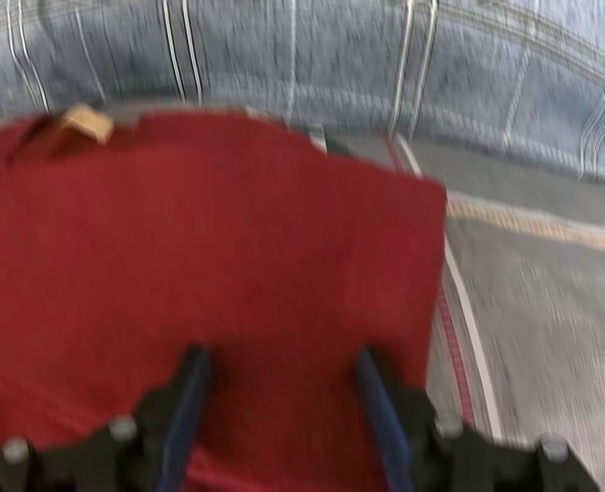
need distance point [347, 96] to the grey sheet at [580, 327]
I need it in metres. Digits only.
0.190
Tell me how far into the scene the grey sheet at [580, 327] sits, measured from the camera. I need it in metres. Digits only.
0.135
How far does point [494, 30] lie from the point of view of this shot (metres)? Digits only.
0.186
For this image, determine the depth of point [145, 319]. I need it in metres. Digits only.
0.117
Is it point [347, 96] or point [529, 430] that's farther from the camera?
point [347, 96]
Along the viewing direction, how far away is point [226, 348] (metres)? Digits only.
0.112
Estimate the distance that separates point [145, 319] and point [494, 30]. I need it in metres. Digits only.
0.245
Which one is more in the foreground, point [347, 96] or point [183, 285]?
point [183, 285]
